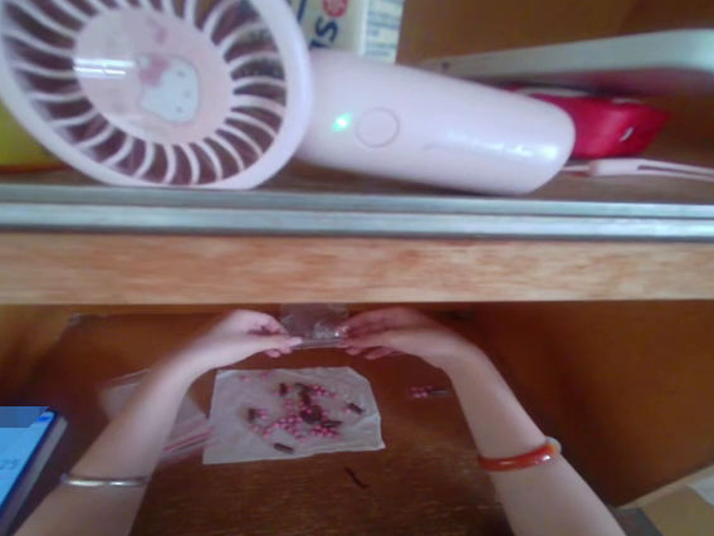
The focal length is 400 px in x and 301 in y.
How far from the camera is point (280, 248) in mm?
92

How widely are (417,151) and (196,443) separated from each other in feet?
1.25

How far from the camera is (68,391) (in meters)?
0.38

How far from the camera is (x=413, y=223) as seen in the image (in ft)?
0.32

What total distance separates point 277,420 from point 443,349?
7.64 inches

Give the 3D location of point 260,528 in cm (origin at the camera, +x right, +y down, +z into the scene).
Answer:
(-7.7, 27.4, 27.6)

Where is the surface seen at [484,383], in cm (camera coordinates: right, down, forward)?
(10.3, 12.4, 31.5)

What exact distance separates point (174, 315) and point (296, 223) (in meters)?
0.51

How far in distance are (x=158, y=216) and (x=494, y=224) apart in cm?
7.5

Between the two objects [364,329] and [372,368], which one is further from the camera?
[372,368]

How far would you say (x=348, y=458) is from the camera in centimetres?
34.5

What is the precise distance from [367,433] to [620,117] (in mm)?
367

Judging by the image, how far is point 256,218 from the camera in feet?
0.29

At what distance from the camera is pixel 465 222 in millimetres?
99

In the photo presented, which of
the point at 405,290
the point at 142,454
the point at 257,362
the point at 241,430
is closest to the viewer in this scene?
the point at 405,290

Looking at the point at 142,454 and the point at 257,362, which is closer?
the point at 142,454

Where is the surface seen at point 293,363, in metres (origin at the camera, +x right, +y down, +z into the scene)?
(-0.078, 0.154, 0.466)

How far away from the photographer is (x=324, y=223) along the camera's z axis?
94 mm

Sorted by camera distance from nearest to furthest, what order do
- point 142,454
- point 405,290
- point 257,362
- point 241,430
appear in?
1. point 405,290
2. point 142,454
3. point 241,430
4. point 257,362

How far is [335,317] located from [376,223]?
320 millimetres

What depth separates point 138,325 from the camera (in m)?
0.50

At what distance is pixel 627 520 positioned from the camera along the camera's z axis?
1.030ft
